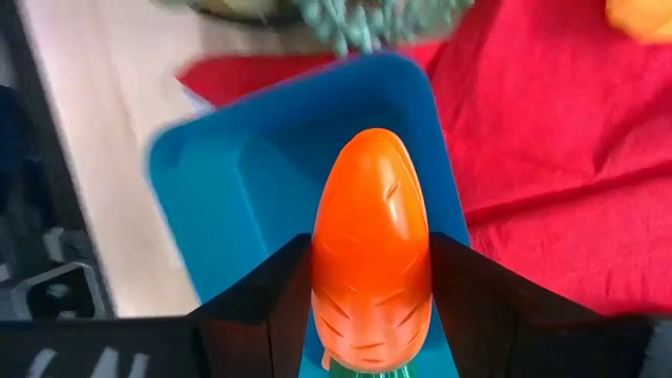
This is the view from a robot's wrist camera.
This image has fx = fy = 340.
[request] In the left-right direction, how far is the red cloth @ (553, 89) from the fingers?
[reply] 4 inches to the right
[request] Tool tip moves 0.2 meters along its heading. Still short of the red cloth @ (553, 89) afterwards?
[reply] no
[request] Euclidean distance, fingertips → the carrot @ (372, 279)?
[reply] 1 inch
